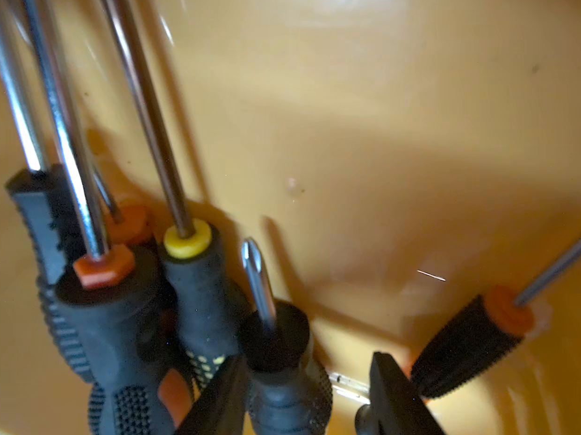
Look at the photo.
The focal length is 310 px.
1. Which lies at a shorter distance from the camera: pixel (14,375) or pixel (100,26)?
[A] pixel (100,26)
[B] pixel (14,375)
A
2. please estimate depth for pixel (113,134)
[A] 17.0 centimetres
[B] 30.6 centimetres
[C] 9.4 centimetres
C
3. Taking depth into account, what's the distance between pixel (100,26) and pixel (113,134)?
2.9 centimetres
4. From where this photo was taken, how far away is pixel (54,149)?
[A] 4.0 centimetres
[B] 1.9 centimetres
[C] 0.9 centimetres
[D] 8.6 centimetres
D
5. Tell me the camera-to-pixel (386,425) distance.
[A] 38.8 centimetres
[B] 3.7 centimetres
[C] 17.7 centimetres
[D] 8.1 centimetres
D
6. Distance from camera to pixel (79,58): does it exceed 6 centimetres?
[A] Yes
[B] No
A
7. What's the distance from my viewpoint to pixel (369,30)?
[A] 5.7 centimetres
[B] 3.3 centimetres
A
